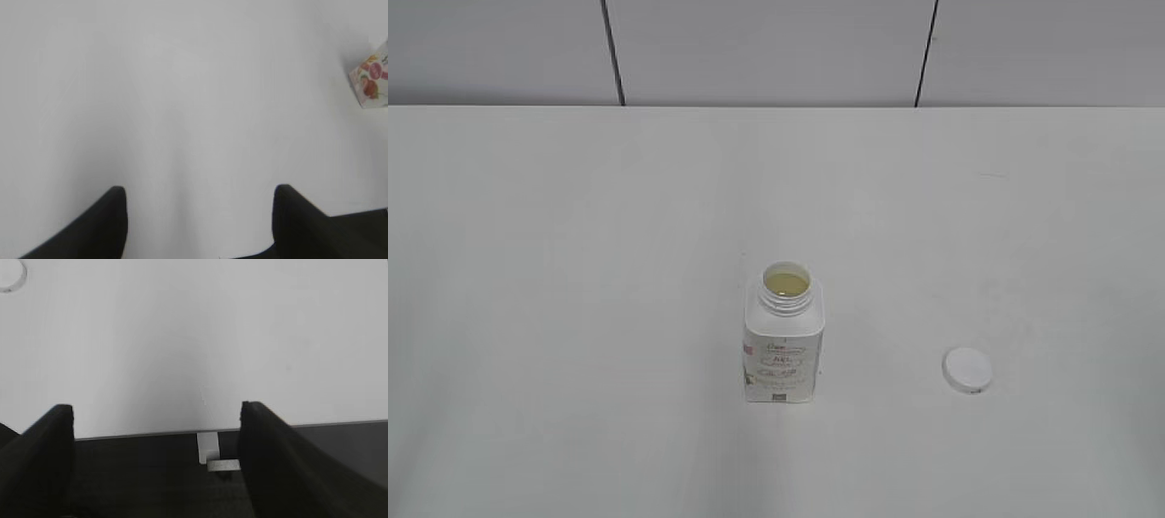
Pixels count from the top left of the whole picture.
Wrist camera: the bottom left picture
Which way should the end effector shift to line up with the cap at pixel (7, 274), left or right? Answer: Left for the cap at pixel (7, 274).
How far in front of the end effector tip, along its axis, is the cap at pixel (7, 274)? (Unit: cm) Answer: It's 26.5cm.
